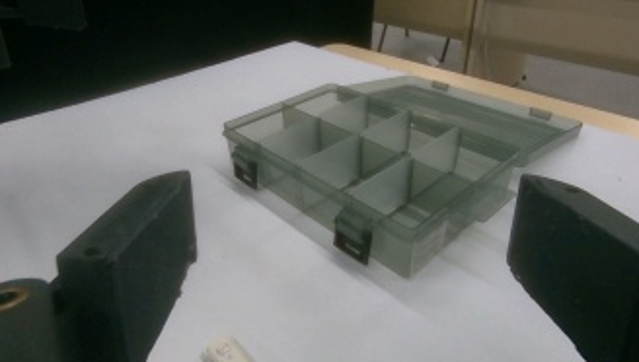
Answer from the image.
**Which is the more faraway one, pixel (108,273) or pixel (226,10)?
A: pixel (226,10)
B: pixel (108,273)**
A

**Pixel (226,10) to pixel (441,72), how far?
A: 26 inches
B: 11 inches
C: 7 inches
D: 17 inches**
A

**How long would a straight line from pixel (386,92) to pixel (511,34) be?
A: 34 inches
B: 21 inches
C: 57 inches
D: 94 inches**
C

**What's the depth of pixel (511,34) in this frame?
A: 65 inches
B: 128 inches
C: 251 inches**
A

